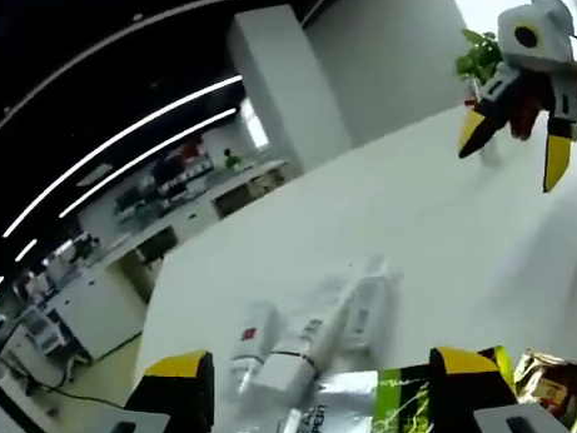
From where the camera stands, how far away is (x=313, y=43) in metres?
3.56

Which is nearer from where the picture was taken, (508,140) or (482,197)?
(482,197)

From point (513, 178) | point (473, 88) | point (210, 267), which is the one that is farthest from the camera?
point (210, 267)

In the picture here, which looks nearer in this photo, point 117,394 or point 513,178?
point 513,178

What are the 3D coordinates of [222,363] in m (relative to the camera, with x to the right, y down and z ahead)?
(-0.076, 0.158, 0.252)

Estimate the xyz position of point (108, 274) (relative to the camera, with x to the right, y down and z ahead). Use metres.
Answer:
(-1.693, 0.501, 2.009)

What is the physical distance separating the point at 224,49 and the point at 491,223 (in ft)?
13.77

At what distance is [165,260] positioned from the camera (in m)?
0.83

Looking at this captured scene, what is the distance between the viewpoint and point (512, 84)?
164 millimetres

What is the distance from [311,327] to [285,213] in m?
0.48

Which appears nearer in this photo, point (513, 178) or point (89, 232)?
point (513, 178)

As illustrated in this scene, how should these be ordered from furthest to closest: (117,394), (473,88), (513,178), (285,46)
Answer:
(285,46), (117,394), (473,88), (513,178)

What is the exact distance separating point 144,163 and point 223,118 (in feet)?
5.79

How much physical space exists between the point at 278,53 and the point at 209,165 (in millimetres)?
2850

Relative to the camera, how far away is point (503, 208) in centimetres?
26.2

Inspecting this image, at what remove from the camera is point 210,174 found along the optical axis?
4889 mm

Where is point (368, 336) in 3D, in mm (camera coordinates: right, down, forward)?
(57, 88, 174)

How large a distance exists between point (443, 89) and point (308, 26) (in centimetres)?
246.6

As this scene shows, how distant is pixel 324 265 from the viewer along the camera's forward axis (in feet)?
1.16

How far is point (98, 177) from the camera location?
4.18m

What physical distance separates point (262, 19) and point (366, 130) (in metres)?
2.15

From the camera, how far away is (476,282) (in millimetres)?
192

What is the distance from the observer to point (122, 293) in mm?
2082
